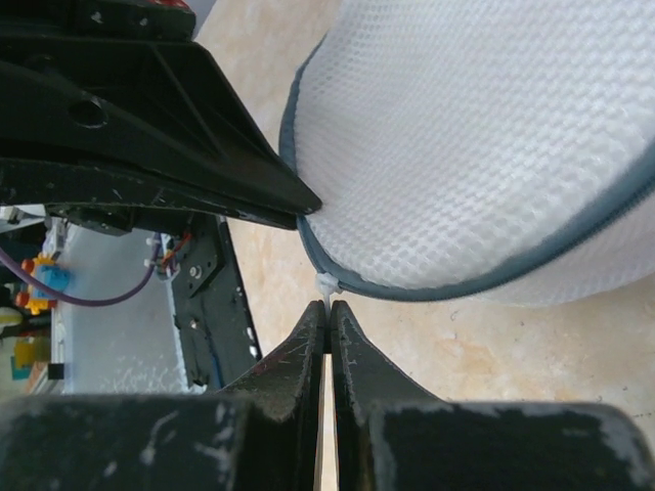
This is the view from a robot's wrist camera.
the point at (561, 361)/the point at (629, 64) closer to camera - The point at (629, 64)
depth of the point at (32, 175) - 13.0 centimeters
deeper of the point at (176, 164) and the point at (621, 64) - The point at (176, 164)
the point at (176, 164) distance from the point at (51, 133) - 3.4 centimeters
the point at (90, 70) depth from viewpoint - 14.0 centimeters
